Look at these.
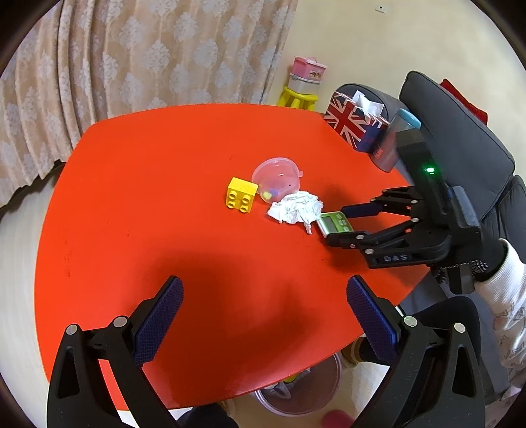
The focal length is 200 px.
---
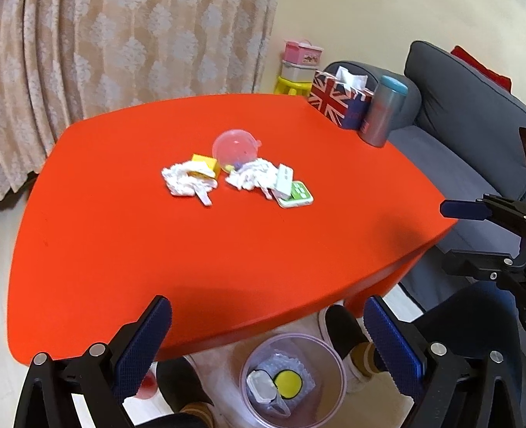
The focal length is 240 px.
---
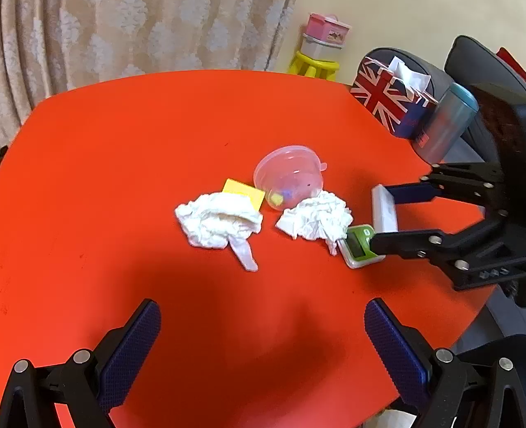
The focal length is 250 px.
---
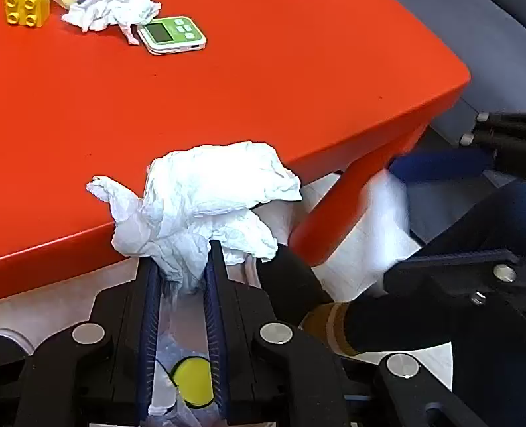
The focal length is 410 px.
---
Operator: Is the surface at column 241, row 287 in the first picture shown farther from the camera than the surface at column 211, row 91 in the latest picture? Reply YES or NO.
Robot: NO
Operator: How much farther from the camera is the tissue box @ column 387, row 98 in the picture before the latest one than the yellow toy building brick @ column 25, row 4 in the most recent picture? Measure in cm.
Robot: 16.6 centimeters
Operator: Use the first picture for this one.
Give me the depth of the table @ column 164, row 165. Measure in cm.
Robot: 26.2 centimeters
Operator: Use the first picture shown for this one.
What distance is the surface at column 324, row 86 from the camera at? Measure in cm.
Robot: 131.6 centimeters
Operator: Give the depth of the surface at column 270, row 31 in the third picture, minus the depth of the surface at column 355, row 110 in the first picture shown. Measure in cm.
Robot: 65.7 centimeters
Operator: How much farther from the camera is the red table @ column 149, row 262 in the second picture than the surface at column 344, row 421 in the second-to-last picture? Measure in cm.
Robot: 8.5 centimeters
